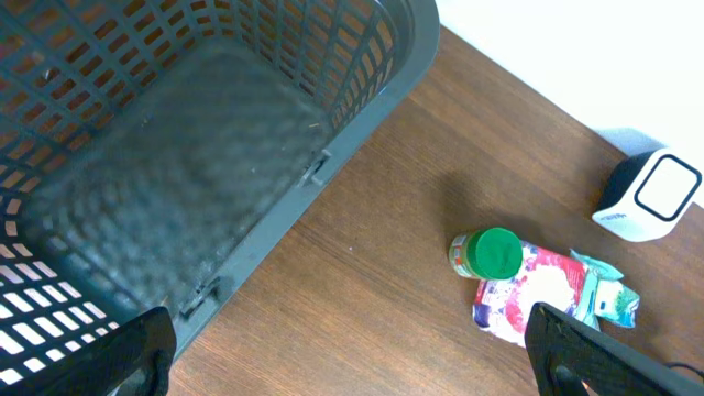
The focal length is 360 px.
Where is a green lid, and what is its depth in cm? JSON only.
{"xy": [495, 252], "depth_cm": 44.9}
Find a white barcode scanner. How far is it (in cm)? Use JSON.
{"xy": [653, 183], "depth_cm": 51.5}
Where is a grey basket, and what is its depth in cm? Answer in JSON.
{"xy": [191, 109], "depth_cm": 46.7}
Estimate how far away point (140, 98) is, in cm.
45.4
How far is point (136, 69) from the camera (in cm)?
42.2
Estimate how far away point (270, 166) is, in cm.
47.3
